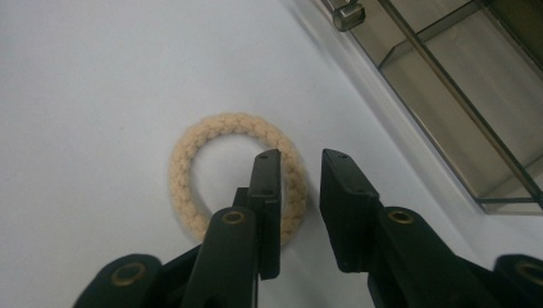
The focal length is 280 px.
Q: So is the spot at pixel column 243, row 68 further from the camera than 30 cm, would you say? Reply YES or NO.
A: NO
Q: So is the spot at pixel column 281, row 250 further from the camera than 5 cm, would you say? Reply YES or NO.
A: YES
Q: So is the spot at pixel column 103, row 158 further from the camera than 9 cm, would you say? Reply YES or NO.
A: YES
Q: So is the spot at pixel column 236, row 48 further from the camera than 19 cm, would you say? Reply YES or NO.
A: NO
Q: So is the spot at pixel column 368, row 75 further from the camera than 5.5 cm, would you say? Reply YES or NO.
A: YES
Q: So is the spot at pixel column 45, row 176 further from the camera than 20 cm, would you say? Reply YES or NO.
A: NO
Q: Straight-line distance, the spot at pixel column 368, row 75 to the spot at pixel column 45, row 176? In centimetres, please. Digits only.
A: 14.8
